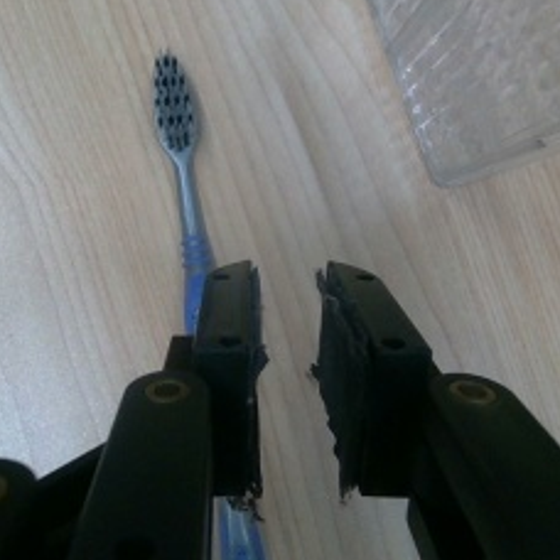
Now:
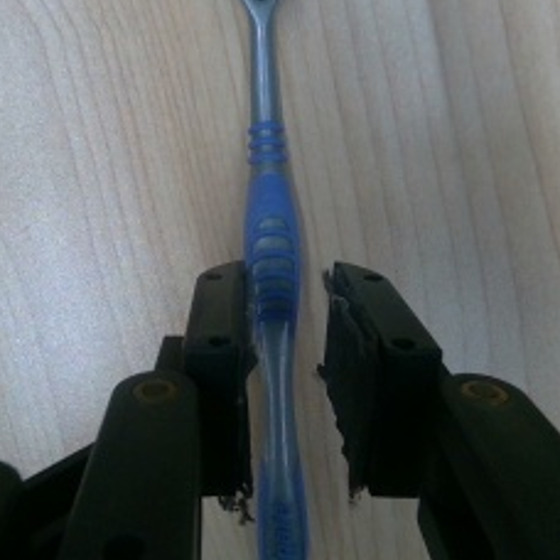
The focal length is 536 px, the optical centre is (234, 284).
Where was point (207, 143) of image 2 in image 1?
[151, 256]
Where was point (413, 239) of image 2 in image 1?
[320, 313]
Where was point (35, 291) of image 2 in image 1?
[19, 386]
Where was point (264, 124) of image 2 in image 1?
[191, 237]
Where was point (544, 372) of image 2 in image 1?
hidden
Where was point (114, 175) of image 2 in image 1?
[79, 287]
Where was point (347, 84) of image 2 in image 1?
[252, 203]
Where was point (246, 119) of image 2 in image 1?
[178, 235]
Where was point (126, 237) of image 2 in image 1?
[92, 334]
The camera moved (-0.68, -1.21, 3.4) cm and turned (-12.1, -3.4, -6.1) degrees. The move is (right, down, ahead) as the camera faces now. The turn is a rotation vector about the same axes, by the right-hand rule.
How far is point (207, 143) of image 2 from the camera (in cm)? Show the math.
Match in image 1: (151, 256)
Lens distortion: small
Corrected for the turn = (151, 256) rotated by (12.1, 3.4, 6.1) degrees = (191, 133)
Parallax in x = 191 − 207 = -16 px
Pixels from centre = 191 − 234 = -43 px
Depth = (focal length × move right − pixels from centre × move ahead) / parallax = (536 × (-0.68) − (-43) × 3.4) / (-16) = (-364.48 − (-146.2)) / (-16) = -218.28 / (-16) = 13.6 cm
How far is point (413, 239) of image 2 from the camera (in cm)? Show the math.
Match in image 1: (320, 313)
Lens distortion: small
Corrected for the turn = (320, 313) rotated by (12.1, 3.4, 6.1) degrees = (356, 210)
Parallax in x = 356 − 413 = -57 px
Pixels from centre = 356 − 234 = 122 px
Depth = (focal length × move right − pixels from centre × move ahead) / parallax = (536 × (-0.68) − 122 × 3.4) / (-57) = (-364.48 − 414.8) / (-57) = -779.28 / (-57) = 13.7 cm
